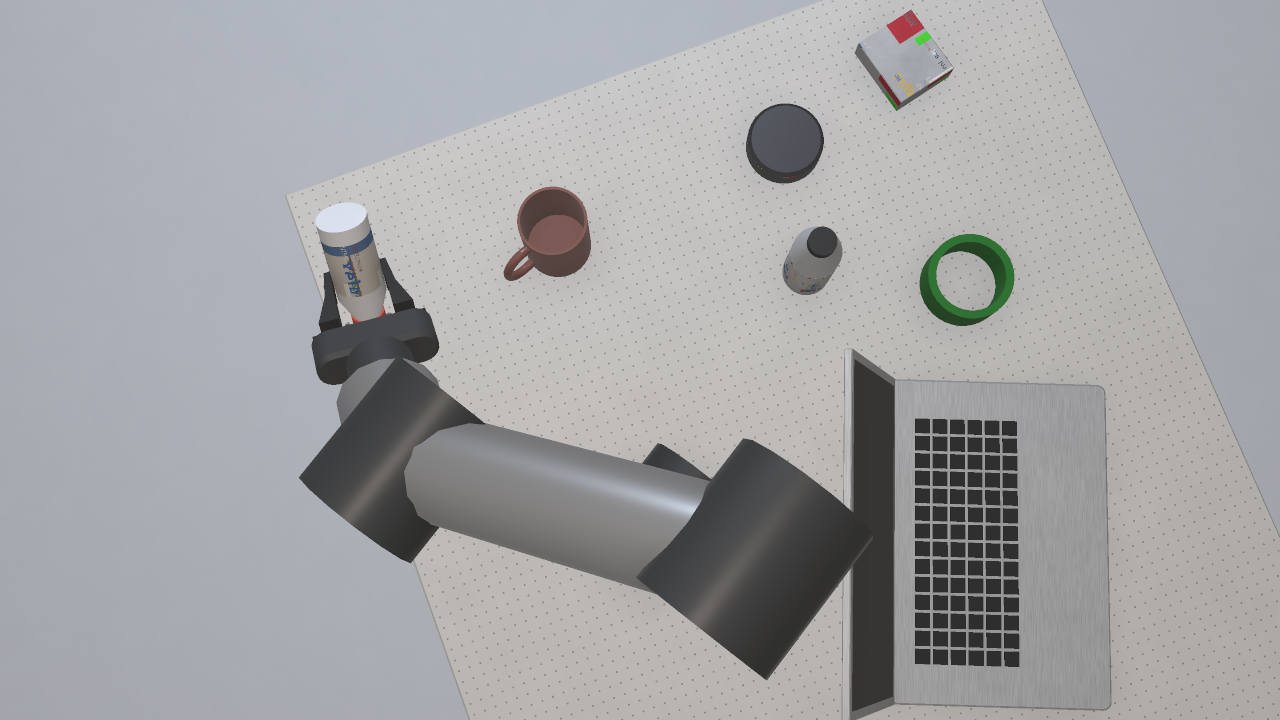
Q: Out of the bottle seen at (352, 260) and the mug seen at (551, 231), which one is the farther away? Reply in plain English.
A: Ranking the bottle seen at (352, 260) and the mug seen at (551, 231) by depth, the farther comes out as the mug.
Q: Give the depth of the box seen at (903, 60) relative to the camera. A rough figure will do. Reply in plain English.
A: The depth at the box seen at (903, 60) is 1.6m.
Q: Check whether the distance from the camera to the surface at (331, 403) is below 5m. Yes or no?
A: yes
